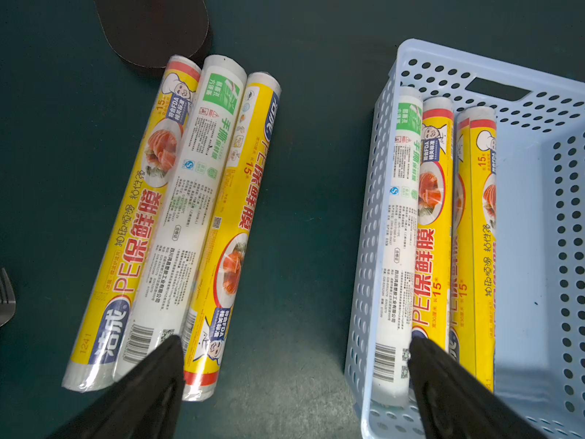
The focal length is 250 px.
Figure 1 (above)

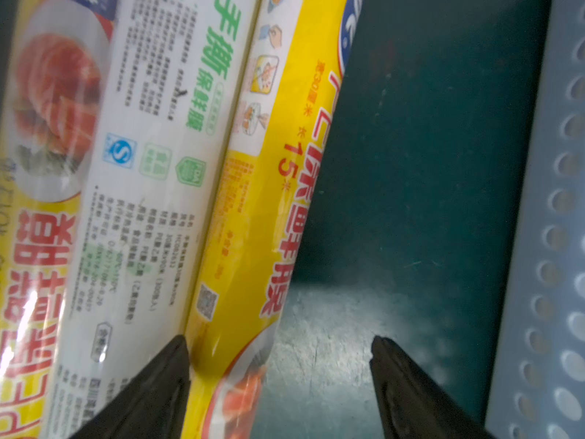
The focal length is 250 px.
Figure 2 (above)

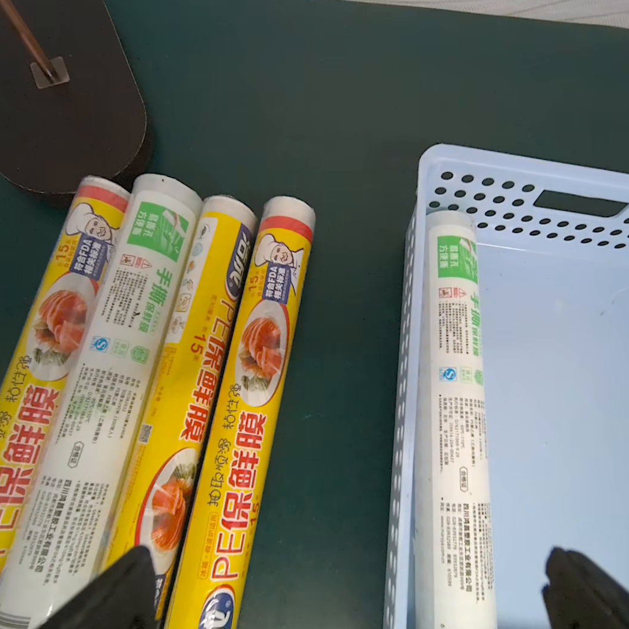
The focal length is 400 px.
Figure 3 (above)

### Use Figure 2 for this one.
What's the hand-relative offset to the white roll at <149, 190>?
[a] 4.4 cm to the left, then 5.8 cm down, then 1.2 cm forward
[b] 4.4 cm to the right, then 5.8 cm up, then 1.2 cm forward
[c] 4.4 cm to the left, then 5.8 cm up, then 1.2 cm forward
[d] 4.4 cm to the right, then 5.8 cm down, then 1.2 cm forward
[c] 4.4 cm to the left, then 5.8 cm up, then 1.2 cm forward

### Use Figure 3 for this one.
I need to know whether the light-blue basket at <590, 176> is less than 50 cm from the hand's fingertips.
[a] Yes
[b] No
[a] Yes

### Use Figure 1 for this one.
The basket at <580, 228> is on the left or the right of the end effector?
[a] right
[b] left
[a] right

